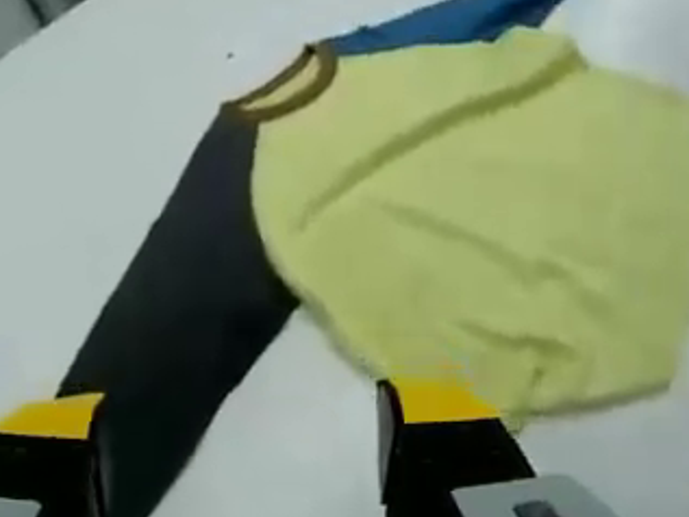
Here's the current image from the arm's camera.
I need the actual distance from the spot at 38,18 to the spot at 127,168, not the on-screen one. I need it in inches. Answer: 92.2in
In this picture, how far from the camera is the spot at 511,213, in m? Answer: 0.305m
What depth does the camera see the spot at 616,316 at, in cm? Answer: 25.1cm
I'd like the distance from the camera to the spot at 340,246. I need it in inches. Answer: 12.2in
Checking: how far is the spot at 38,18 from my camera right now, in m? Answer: 1.838m
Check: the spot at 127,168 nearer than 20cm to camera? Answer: no
